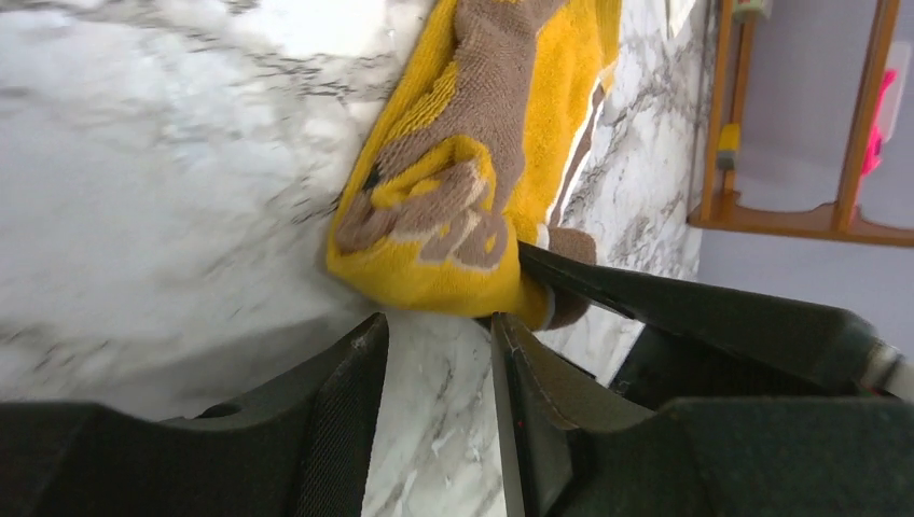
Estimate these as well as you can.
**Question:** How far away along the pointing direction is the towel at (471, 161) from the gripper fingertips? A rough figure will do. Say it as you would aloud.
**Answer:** Thirty-nine millimetres.

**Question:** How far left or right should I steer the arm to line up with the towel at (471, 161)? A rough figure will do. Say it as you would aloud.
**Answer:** Right by eleven millimetres.

